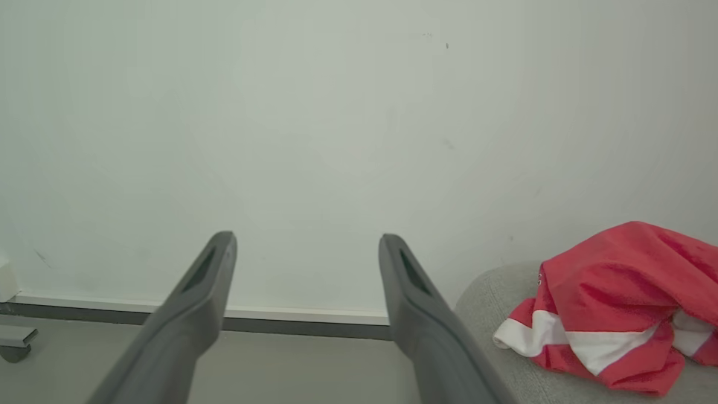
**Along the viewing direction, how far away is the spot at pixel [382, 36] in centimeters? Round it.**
59

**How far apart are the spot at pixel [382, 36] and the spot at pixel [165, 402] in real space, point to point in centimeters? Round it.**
61

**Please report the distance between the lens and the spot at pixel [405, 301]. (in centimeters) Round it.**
9

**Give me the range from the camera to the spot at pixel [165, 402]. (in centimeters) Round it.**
6

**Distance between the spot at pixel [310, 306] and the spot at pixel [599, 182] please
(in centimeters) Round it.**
58

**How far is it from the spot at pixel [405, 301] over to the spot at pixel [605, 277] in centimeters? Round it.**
29

